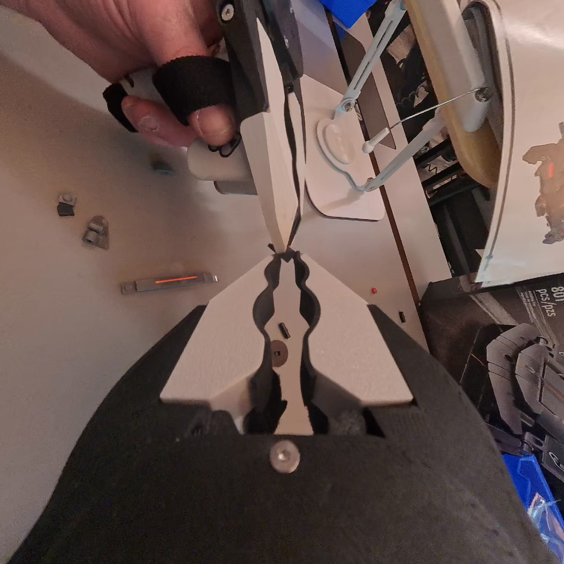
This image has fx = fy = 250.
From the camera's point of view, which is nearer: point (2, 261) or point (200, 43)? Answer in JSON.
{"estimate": "point (200, 43)"}
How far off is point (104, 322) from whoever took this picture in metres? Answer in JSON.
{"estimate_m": 0.171}
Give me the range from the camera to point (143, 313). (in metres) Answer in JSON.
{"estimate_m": 0.185}
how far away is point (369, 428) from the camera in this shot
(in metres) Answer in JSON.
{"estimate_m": 0.060}
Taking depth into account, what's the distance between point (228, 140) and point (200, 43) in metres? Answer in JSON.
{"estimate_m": 0.044}
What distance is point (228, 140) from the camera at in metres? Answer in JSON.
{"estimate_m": 0.131}
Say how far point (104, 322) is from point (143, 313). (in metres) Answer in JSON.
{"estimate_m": 0.024}
